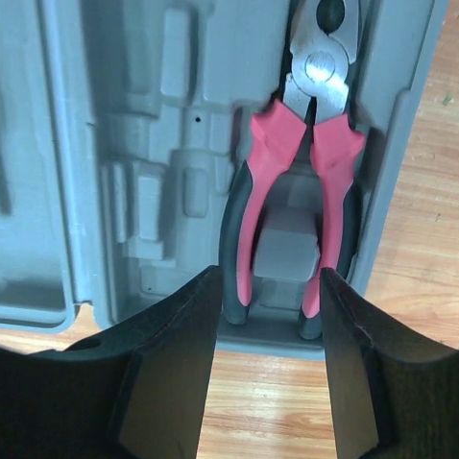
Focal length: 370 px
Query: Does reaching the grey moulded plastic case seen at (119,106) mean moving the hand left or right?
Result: left
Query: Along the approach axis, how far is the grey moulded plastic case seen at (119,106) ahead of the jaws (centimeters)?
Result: 4.9
